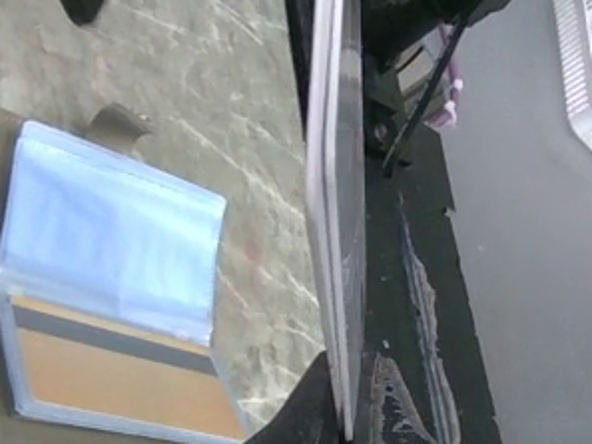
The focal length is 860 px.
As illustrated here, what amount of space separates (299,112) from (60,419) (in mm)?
268

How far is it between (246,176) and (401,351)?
0.421ft

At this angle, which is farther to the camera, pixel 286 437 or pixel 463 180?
pixel 463 180

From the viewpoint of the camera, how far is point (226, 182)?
44.1 cm

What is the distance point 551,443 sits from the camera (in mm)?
536

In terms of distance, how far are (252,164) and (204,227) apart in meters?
0.081

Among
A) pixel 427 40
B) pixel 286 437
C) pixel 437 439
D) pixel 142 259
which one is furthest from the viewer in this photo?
pixel 427 40

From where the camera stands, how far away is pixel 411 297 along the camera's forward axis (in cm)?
50.0

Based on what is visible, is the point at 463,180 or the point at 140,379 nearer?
the point at 140,379

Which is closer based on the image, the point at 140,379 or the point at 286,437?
the point at 286,437

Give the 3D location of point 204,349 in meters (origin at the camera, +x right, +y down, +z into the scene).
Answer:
(-0.038, 0.054, 0.368)

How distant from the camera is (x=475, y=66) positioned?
0.714 meters

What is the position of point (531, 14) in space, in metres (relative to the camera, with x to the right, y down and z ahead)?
(0.242, -0.212, 0.874)

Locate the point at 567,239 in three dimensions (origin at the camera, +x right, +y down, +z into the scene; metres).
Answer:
(0.226, 0.015, 0.697)

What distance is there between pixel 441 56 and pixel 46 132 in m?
0.296

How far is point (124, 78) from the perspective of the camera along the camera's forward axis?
42.4 cm

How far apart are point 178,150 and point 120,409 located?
163mm

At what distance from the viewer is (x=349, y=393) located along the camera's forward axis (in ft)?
0.374

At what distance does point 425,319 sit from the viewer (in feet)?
1.635

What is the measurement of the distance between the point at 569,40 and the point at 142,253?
25.71 inches

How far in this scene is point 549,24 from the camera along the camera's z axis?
2.939 feet

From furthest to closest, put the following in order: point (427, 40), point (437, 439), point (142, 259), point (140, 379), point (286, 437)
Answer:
point (427, 40) > point (437, 439) > point (142, 259) > point (140, 379) > point (286, 437)

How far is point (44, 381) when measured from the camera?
287 mm
